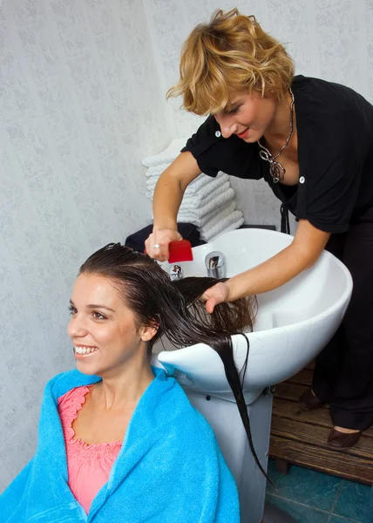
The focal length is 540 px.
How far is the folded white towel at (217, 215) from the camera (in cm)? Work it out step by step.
Edges: (199, 228), (236, 202)
Actual size ≈ 20.6 cm
Size in pixels = √((236 - 199)² + (228 - 202)²) = 45 px
Depth = focal length × actual size / size in pixels = 540 × 20.6 / 45 = 247.2 cm
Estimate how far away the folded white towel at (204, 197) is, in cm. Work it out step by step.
Edges: (180, 210), (229, 181)
Actual size ≈ 23.9 cm
Size in pixels = √((229 - 180)² + (210 - 181)²) = 57 px
Depth = focal length × actual size / size in pixels = 540 × 23.9 / 57 = 226.4 cm
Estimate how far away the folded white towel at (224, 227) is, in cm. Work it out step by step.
Edges: (201, 238), (243, 215)
Actual size ≈ 21.3 cm
Size in pixels = √((243 - 201)² + (238 - 215)²) = 48 px
Depth = focal length × actual size / size in pixels = 540 × 21.3 / 48 = 239.6 cm
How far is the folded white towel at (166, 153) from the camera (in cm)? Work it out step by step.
Edges: (144, 166), (189, 137)
Actual size ≈ 22.8 cm
Size in pixels = √((189 - 144)² + (166 - 137)²) = 54 px
Depth = focal length × actual size / size in pixels = 540 × 22.8 / 54 = 228.0 cm
